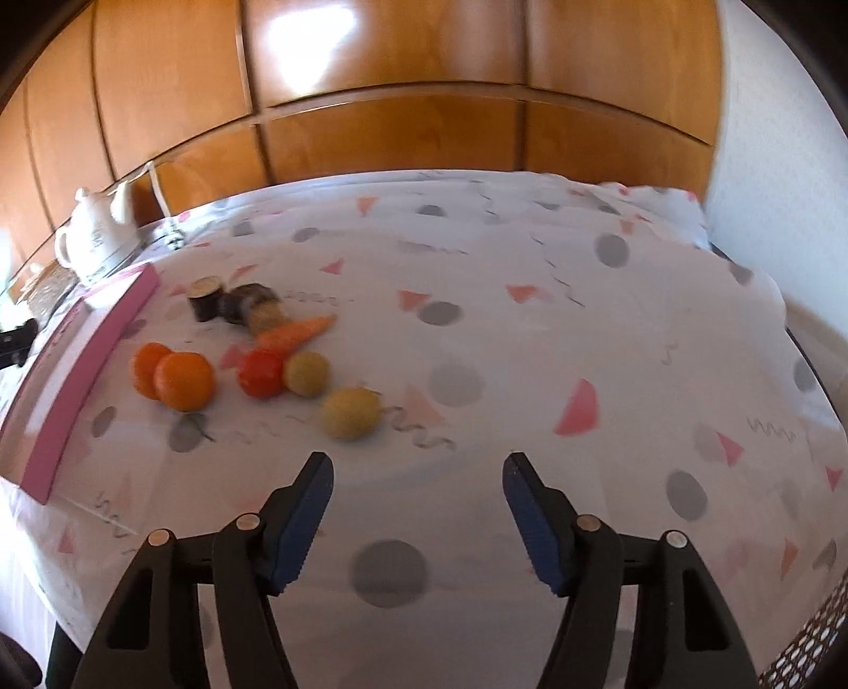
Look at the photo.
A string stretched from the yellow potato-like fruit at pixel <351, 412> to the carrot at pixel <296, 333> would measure 8.3 centimeters.
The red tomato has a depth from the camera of 16.8 centimeters.
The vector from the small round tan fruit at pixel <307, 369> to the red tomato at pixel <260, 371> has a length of 3.0 centimeters.
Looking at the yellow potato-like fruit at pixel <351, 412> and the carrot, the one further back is the carrot.
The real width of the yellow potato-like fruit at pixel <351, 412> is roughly 2.9 centimeters.
